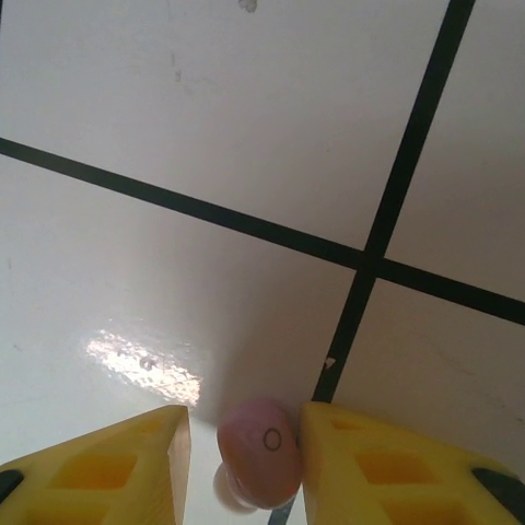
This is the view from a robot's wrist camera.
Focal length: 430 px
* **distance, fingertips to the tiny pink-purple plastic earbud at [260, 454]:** 0.3 inches
